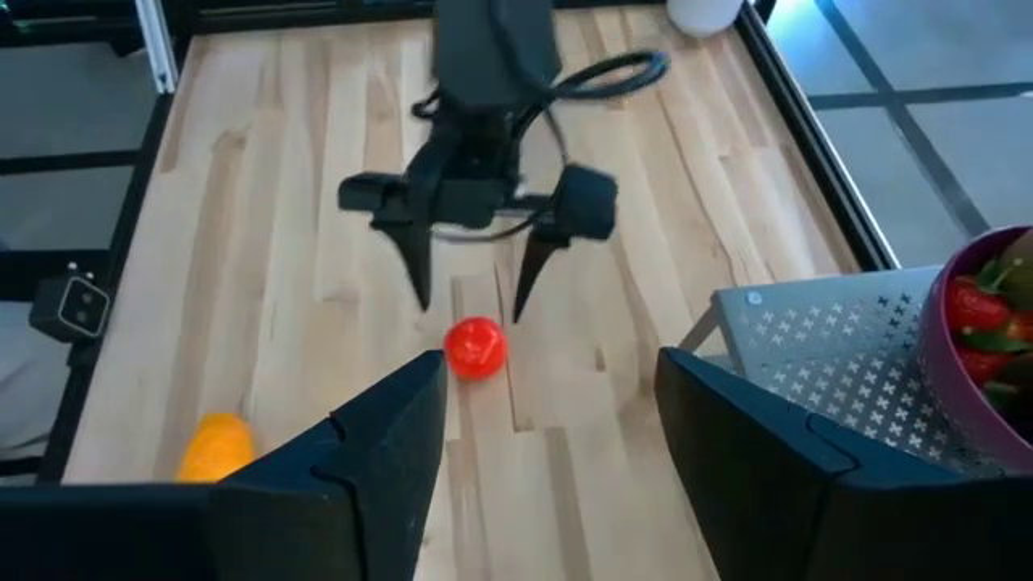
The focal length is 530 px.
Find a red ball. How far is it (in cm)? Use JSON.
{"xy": [475, 339], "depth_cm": 43.3}
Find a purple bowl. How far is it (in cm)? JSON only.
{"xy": [991, 436], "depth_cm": 24.6}
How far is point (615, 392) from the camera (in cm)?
45.4
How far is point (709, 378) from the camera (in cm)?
9.0
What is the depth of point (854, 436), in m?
0.069
